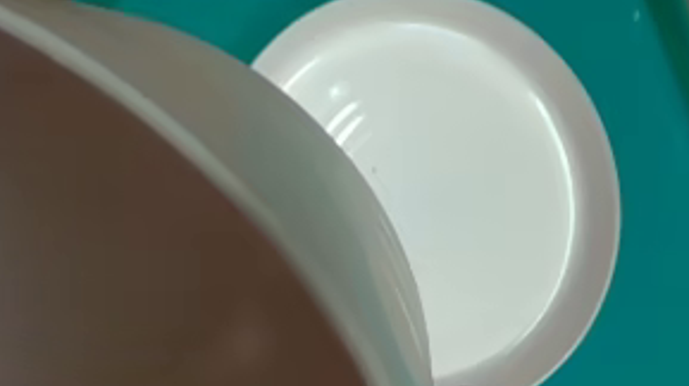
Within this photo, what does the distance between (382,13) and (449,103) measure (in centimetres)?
5.2

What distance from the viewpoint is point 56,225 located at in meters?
0.14

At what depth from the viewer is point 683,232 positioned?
0.39m

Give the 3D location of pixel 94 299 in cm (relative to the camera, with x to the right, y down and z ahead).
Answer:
(-4.4, 1.9, 14.4)

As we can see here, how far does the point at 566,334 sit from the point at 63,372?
25.6cm

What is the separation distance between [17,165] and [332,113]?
216 millimetres

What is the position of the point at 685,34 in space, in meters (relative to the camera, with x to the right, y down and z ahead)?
(0.180, -0.084, 0.388)

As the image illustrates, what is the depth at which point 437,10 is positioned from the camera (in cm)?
35.4

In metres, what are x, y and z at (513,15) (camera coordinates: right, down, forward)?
(0.085, -0.089, 0.376)

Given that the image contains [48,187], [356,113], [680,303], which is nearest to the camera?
[48,187]

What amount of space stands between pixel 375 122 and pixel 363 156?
0.64 inches

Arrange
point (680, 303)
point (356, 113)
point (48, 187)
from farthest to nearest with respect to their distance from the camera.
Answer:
1. point (680, 303)
2. point (356, 113)
3. point (48, 187)

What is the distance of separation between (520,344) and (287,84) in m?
0.16

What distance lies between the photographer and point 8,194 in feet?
0.45

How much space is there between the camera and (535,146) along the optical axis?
1.193 ft

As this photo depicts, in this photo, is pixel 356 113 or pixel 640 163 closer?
pixel 356 113

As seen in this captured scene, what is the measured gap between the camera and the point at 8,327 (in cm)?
14.8

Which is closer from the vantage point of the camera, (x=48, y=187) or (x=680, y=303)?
(x=48, y=187)

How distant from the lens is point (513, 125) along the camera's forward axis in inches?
14.29

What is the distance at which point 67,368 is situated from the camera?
15.0cm

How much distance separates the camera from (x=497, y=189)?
1.170 ft

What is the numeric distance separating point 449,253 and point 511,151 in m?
0.06

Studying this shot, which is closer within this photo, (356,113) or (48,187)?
(48,187)
